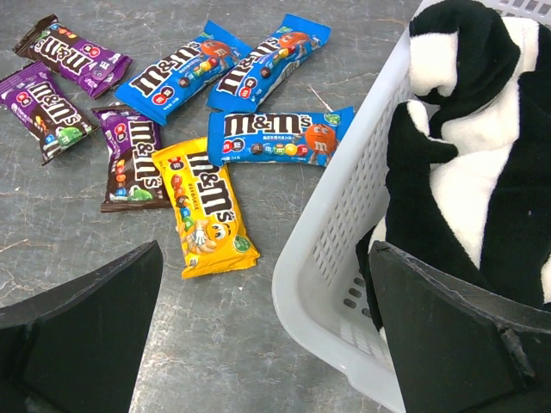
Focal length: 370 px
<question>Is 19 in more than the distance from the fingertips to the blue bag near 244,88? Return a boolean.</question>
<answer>True</answer>
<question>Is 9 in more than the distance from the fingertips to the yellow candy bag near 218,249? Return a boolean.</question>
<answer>True</answer>
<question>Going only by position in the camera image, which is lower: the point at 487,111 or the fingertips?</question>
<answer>The fingertips</answer>
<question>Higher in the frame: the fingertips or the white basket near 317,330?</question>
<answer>The fingertips</answer>
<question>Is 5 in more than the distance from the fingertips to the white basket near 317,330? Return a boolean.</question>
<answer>True</answer>
